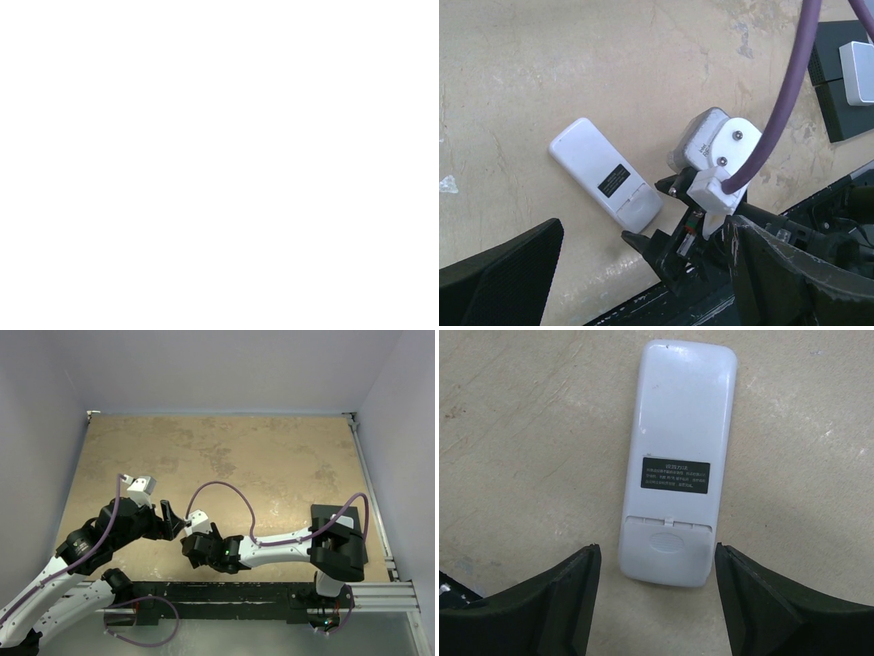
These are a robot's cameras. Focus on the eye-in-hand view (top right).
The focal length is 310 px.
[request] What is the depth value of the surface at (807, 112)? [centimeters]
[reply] Approximately 51.6 centimeters.
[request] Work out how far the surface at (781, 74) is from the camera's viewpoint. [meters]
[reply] Somewhere near 0.498 meters.
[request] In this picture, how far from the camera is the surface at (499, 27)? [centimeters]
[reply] Close to 32.6 centimeters.
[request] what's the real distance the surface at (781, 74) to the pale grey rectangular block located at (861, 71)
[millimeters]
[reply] roughly 145 millimeters
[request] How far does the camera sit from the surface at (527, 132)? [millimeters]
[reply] Close to 325 millimeters.
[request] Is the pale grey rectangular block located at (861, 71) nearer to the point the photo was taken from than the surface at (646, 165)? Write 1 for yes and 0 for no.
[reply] 0
